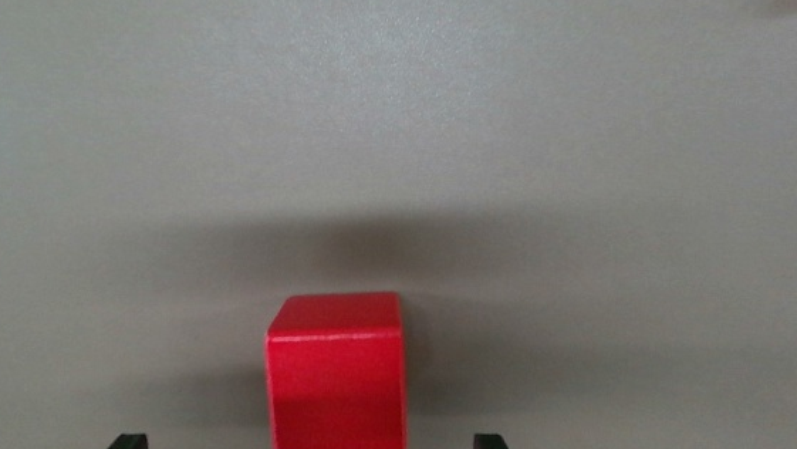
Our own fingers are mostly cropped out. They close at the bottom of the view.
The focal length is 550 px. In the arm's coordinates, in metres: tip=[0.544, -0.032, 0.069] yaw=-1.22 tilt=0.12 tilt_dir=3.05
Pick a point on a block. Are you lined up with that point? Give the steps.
Block: at (335, 377)
Where the gripper would land: (322, 394)
Offset right in the picture ≈ 0.005 m
Offset up in the picture ≈ 0.007 m
Picture right, in the arm's axes = (cos(yaw), sin(yaw)) = (cos(-1.22), sin(-1.22)) = (0.344, -0.939)
Picture up, in the arm's axes = (-sin(yaw), cos(yaw)) = (0.939, 0.344)
Move = offset right × picture right + offset up × picture up = 0.005 × (0.344, -0.939) + 0.007 × (0.939, 0.344) = (0.008, -0.002) m
New position = tip + move = (0.544, -0.032) + (0.008, -0.002) = (0.552, -0.034) m
Length of the move = √(0.008² + (-0.002)²) = 0.008 m
Lined up (within 0.02 m)? 0.008 < 0.02, so yes
